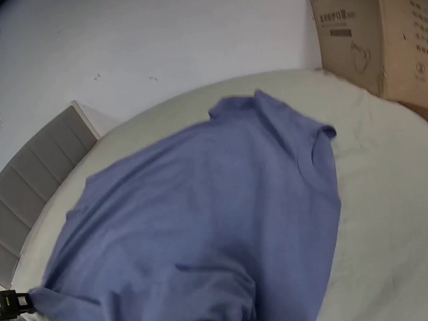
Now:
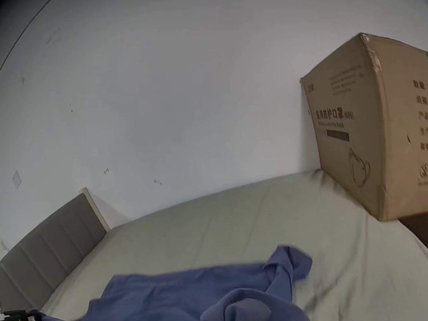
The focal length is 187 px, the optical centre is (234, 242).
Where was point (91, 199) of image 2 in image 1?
[80, 110]
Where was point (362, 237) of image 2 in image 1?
[365, 100]
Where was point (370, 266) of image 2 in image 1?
[375, 114]
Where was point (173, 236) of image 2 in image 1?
[173, 111]
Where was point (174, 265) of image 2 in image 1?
[178, 123]
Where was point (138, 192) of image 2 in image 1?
[131, 92]
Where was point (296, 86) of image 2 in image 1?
out of view
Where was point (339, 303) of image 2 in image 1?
[351, 125]
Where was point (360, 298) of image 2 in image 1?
[370, 126]
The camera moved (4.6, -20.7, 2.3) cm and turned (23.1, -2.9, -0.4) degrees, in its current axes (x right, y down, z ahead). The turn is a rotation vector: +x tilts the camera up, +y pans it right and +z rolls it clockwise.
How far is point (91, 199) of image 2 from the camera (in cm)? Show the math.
Same point in image 1: (80, 110)
Lens distortion: too large to triangulate
Depth ≈ 110.6 cm
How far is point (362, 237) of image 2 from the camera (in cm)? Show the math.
Same point in image 1: (365, 100)
Lens distortion: too large to triangulate
Depth ≈ 39.5 cm
